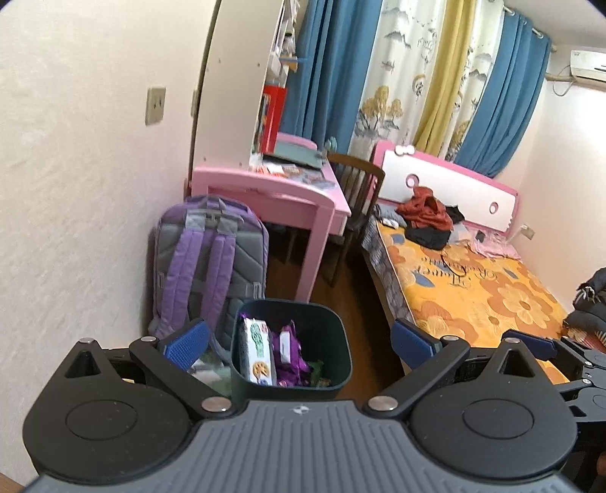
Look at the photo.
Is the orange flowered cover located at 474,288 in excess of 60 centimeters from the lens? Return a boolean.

true

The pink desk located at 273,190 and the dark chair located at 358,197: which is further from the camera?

dark chair

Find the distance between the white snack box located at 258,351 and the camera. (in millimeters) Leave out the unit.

519

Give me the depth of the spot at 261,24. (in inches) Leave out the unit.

25.2

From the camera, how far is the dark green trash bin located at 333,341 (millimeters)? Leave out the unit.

578

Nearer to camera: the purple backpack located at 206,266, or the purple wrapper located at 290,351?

purple wrapper

